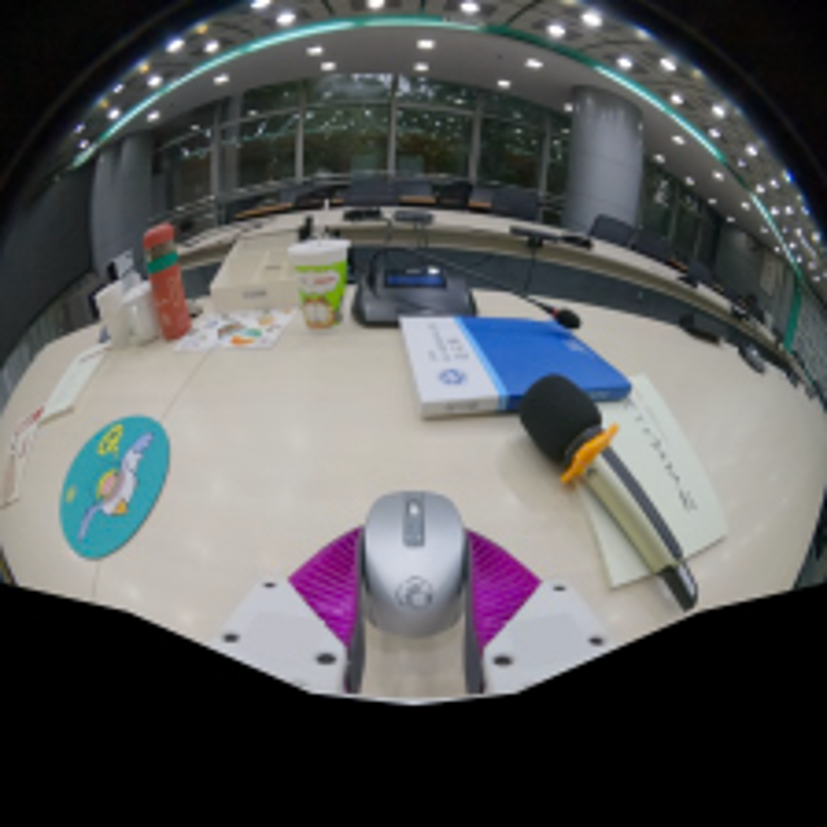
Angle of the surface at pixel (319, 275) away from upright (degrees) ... 1
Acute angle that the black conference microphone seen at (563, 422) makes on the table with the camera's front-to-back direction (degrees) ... 37
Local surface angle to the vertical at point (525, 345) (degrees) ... 88
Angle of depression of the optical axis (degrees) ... 42
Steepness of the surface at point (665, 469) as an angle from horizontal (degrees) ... 2
